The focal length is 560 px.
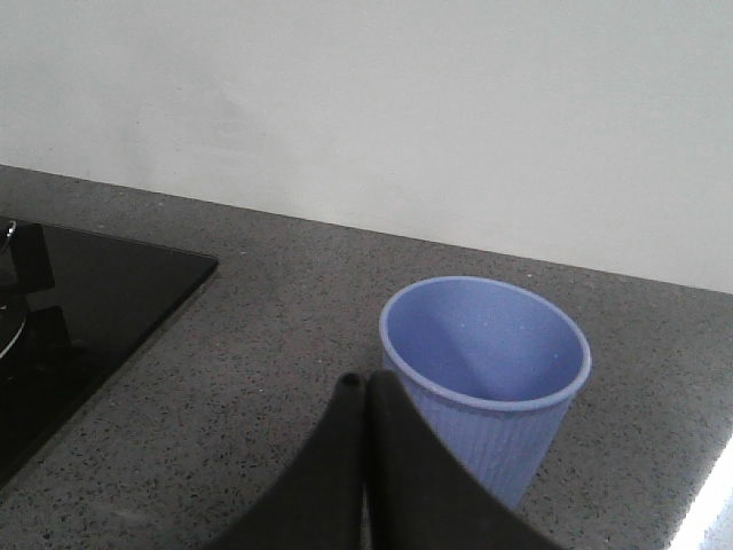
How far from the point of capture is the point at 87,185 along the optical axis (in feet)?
1.87

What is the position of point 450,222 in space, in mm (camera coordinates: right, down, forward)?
(71, -36, 499)

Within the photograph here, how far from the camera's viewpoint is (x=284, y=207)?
1.756 ft

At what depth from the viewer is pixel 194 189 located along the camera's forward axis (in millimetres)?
552

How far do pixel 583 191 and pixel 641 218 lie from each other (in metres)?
0.05

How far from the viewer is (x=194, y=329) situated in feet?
1.27

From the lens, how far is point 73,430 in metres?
0.31

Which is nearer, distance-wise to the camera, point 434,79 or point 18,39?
point 434,79

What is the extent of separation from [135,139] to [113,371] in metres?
0.28

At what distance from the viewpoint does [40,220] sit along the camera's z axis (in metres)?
0.50

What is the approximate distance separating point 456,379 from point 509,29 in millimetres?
275

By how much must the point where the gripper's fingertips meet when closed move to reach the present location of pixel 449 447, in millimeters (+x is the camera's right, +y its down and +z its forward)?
(27, 33, 82)

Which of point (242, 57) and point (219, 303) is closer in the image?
point (219, 303)

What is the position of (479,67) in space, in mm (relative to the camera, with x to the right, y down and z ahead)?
(83, -150, 431)

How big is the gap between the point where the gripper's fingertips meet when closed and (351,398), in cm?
1.9

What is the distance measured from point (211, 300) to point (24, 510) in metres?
0.18

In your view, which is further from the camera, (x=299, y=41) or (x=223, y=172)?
(x=223, y=172)

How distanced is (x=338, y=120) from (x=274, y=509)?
43.7 cm

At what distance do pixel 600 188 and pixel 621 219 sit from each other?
32mm

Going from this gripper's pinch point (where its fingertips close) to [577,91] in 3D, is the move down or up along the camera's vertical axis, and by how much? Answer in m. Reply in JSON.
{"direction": "up", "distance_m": 0.159}

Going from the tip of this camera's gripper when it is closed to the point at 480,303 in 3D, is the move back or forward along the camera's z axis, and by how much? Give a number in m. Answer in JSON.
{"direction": "forward", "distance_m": 0.137}

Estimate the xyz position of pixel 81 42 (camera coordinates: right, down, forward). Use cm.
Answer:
(-25.6, -19.5, 50.1)

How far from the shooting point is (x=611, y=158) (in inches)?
17.10

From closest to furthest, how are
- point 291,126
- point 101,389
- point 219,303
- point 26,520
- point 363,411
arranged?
point 363,411
point 26,520
point 101,389
point 219,303
point 291,126

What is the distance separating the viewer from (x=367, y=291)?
43.9 cm

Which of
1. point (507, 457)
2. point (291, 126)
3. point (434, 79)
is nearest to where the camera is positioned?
point (507, 457)

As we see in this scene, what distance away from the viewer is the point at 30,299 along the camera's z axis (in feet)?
1.29
